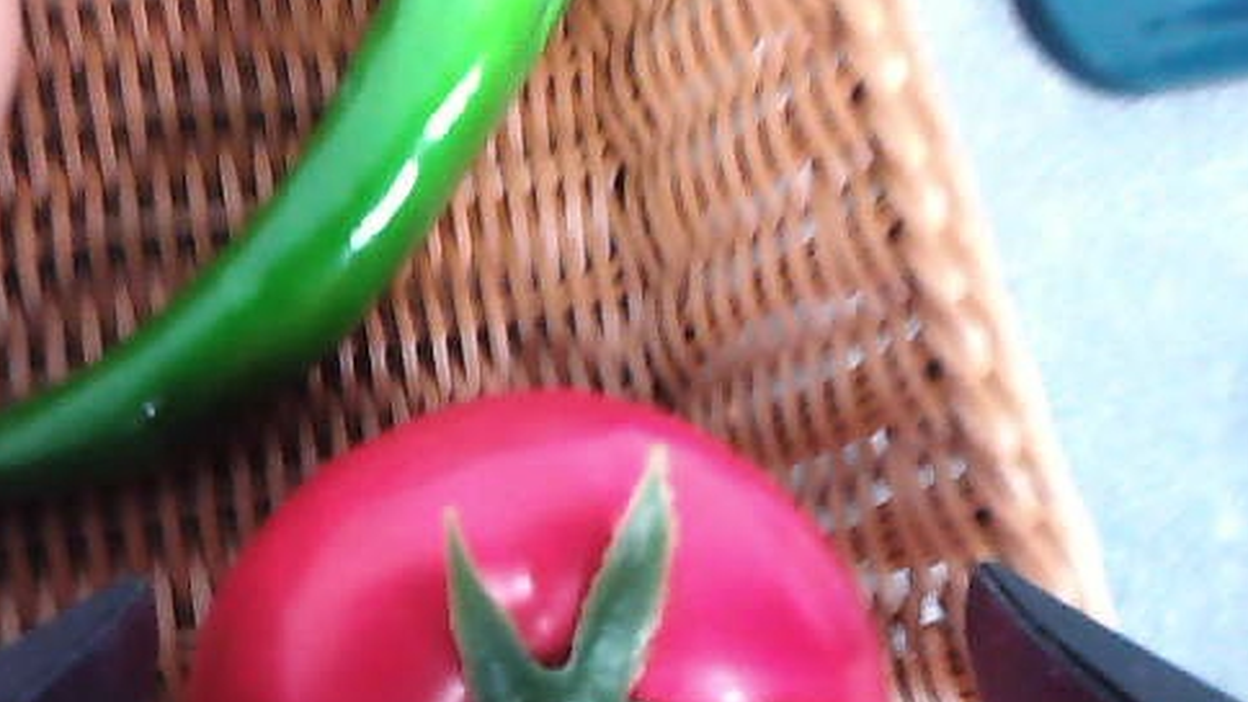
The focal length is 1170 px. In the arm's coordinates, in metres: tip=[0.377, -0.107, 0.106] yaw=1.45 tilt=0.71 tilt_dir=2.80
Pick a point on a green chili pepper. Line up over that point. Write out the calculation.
Green chili pepper: at (318, 194)
Where the gripper would land: (574, 602)
Offset right in the image: about -0.031 m
Offset up in the image: about 0.064 m
Image right, in the arm's axes = (cos(yaw), sin(yaw)) = (cos(1.45), sin(1.45)) = (0.121, 0.993)
Image up, in the arm's axes = (-sin(yaw), cos(yaw)) = (-0.993, 0.121)
Move = offset right * image right + offset up * image up = -0.031 * (0.121, 0.993) + 0.064 * (-0.993, 0.121) = (-0.067, -0.023) m
Goal = tip + move = (0.377, -0.107) + (-0.067, -0.023) = (0.310, -0.130) m
Distance to move = sqrt((-0.067)^2 + (-0.023)^2) = 0.071 m
Lined up already (within 0.02 m)? 0.071 >= 0.02, so no
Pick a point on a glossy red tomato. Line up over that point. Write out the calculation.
Glossy red tomato: at (542, 692)
Where the gripper would land: (574, 602)
Offset right in the image: about -0.003 m
Offset up in the image: about -0.008 m
Image right, in the arm's axes = (cos(yaw), sin(yaw)) = (cos(1.45), sin(1.45)) = (0.121, 0.993)
Image up, in the arm's axes = (-sin(yaw), cos(yaw)) = (-0.993, 0.121)
Move = offset right * image right + offset up * image up = -0.003 * (0.121, 0.993) + (-0.008) * (-0.993, 0.121) = (0.008, -0.004) m
Goal = tip + move = (0.377, -0.107) + (0.008, -0.004) = (0.385, -0.111) m
Distance to move = sqrt(0.008^2 + (-0.004)^2) = 0.009 m
Lined up already (within 0.02 m)? 0.009 < 0.02, so yes
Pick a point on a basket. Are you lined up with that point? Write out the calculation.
Basket: at (805, 194)
Where the gripper would land: (574, 602)
Offset right in the image: about 0.043 m
Offset up in the image: about 0.065 m
Image right, in the arm's axes = (cos(yaw), sin(yaw)) = (cos(1.45), sin(1.45)) = (0.121, 0.993)
Image up, in the arm's axes = (-sin(yaw), cos(yaw)) = (-0.993, 0.121)
Move = offset right * image right + offset up * image up = 0.043 * (0.121, 0.993) + 0.065 * (-0.993, 0.121) = (-0.059, 0.051) m
Goal = tip + move = (0.377, -0.107) + (-0.059, 0.051) = (0.318, -0.056) m
Distance to move = sqrt((-0.059)^2 + 0.051^2) = 0.078 m
Lined up (within 0.02 m)? 0.078 >= 0.02, so no
